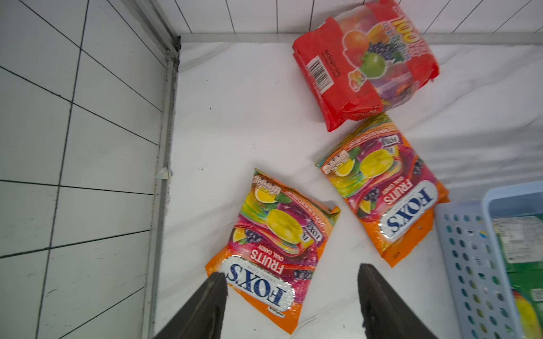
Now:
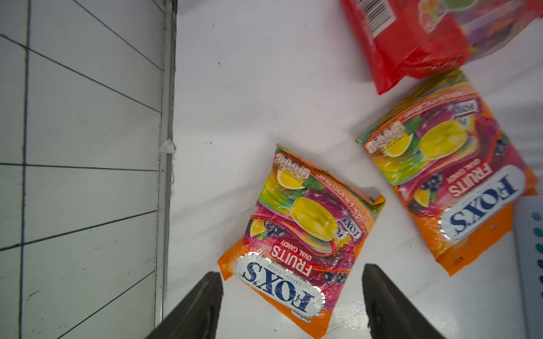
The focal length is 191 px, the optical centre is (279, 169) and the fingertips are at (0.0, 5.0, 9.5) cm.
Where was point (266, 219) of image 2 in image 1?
[246, 228]
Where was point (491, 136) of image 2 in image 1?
[410, 159]
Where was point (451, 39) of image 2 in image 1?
[370, 96]
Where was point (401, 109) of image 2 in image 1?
[346, 142]
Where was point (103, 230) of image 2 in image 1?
[107, 243]
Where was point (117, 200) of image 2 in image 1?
[118, 218]
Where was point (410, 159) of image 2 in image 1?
[354, 177]
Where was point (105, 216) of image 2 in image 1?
[109, 231]
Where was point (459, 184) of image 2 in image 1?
[391, 195]
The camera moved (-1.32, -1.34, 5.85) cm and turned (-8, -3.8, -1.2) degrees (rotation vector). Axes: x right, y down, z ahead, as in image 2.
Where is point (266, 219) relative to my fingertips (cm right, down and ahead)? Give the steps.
Same point in image 1: (246, 228)
Lens distortion: small, but non-square pixels can throw off triangulation
Depth ~ 19.6 cm
Right of the camera ~ -1.3 cm
Down from the camera ~ 4.8 cm
From the fingertips = (right, down, depth) - fingertips = (-1.3, 4.8, 19.6) - (0.0, 5.0, 9.5) = (-1.3, -0.2, 10.1) cm
Between the fingers? no
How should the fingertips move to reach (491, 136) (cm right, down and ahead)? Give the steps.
Same point in image 1: (410, 159)
Lens distortion: small
Without the rotation = (410, 159) rotated by (8, 3.8, 1.2) degrees = (432, 134)
Shift in x = 432 - 491 = -59 px
Pixels from centre = 432 - 279 = 153 px
Depth = (focal length * move right - pixels from centre * move ahead) / shift = (191 * (-1.32) - 153 * 5.85) / (-59) = (-252.12 - 895.05) / (-59) = -1147.17 / (-59) = 19.4 cm
Right of the camera = (x - centre x) * depth / focal length = (491 - 279) * 19.4 / 191 = 21.5 cm
Down from the camera = (y - centre y) * depth / focal length = (136 - 169) * 19.4 / 191 = -3.4 cm
From the fingertips = (right, down, depth) - fingertips = (21.5, -3.4, 19.4) - (0.0, 5.0, 9.5) = (21.5, -8.4, 9.9) cm
Between the fingers? no
